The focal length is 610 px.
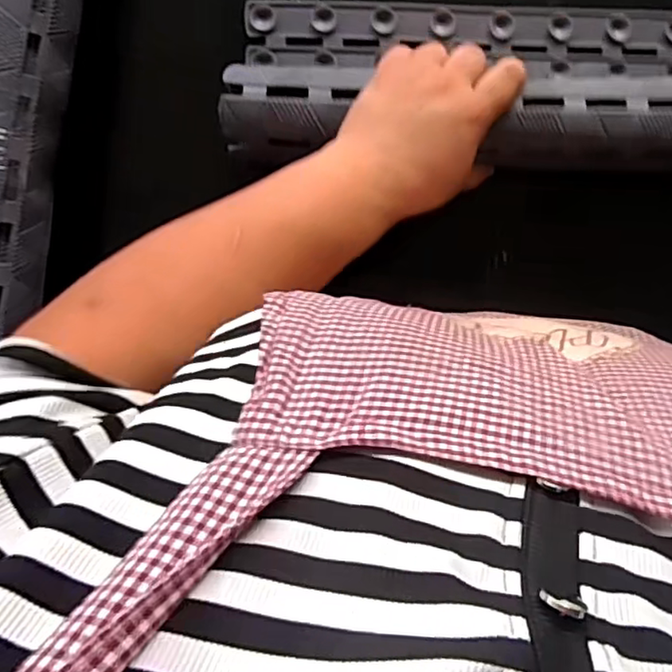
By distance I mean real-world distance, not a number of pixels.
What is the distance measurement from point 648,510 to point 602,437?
3.2 centimetres

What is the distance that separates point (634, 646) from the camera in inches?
6.70

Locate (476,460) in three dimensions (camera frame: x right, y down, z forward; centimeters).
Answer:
(5.1, 4.3, 21.1)

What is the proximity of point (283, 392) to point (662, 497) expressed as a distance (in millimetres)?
143

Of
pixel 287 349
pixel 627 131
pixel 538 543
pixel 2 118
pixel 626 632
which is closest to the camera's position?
pixel 626 632

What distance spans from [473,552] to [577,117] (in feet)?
1.035

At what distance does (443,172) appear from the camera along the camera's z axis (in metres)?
0.385

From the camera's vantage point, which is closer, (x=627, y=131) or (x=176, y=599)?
(x=176, y=599)

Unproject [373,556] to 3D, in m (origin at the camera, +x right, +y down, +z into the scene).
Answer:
(0.014, 0.066, 0.192)

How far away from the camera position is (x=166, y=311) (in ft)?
1.085

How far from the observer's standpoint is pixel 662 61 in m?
0.433

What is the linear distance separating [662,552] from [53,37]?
0.500 m

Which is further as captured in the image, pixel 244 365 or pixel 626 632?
pixel 244 365

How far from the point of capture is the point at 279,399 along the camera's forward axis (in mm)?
237

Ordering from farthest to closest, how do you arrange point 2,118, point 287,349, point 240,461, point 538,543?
1. point 2,118
2. point 287,349
3. point 240,461
4. point 538,543

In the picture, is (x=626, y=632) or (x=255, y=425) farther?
(x=255, y=425)

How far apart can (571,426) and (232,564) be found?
0.127m

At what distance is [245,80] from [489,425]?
0.311m

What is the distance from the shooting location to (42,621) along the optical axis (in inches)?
7.38

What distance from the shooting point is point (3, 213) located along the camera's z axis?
46.9 centimetres

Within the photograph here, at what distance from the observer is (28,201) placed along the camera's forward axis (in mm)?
477

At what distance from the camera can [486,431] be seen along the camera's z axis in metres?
0.222

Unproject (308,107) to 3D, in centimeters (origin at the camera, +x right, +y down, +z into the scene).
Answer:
(-1.5, -15.7, 41.7)
